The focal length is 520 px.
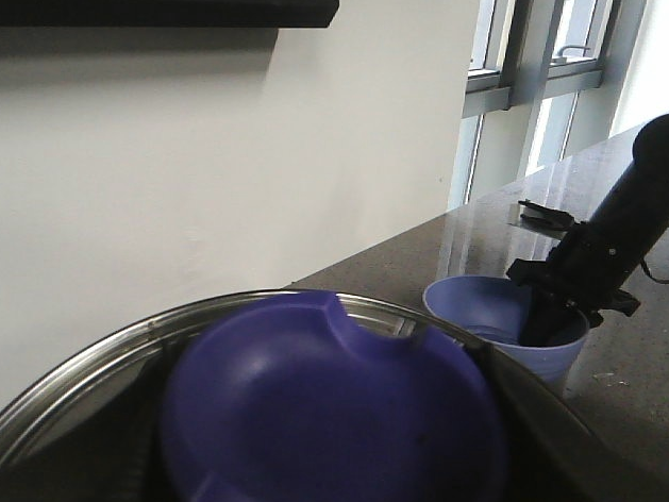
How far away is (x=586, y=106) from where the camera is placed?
6.790 ft

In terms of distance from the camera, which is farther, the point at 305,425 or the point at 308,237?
the point at 308,237

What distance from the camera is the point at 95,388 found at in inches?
6.08

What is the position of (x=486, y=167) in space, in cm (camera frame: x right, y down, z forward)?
(47.0, -25.8, 161.5)

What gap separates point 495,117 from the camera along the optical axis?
1545mm

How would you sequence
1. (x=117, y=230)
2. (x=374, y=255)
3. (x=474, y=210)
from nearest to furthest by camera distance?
(x=117, y=230)
(x=374, y=255)
(x=474, y=210)

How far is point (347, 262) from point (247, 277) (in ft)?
0.536

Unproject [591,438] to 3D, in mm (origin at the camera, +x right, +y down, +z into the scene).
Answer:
(36, 26, 74)

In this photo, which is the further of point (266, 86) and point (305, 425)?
point (266, 86)

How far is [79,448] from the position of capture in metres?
0.070

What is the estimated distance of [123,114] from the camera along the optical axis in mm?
407

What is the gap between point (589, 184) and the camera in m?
1.020

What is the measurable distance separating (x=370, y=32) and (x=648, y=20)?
1.827m

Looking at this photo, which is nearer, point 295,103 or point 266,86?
point 266,86

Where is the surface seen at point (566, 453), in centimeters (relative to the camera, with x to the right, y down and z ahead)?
(3.0, 2.6, 7.0)

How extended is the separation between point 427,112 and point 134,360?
609 millimetres

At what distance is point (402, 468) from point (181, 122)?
41.2 cm

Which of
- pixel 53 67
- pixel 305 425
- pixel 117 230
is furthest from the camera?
pixel 117 230

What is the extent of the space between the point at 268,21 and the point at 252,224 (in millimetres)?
211

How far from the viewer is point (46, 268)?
41.2 cm

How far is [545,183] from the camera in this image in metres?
1.011

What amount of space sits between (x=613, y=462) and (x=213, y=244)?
47.8 centimetres

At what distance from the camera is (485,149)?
1.594 meters
